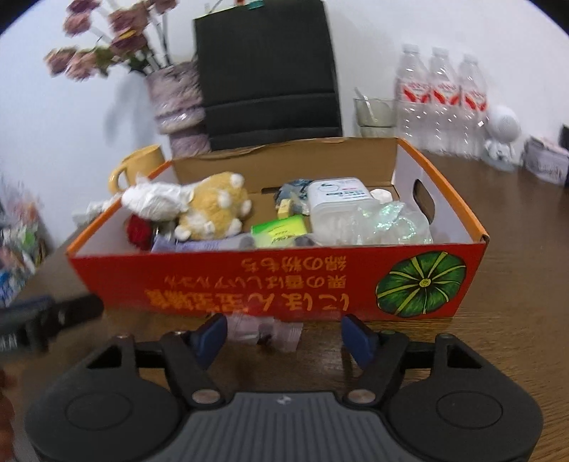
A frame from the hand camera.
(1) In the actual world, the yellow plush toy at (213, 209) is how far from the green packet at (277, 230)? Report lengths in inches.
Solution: 2.5
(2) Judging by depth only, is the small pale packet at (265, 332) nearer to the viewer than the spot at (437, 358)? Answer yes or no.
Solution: no
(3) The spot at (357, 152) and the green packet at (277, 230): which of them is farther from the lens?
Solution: spot at (357, 152)
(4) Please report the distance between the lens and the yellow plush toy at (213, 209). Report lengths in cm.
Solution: 24.1
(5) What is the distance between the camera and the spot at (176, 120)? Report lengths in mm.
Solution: 468
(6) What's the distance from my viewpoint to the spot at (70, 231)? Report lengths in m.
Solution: 1.080
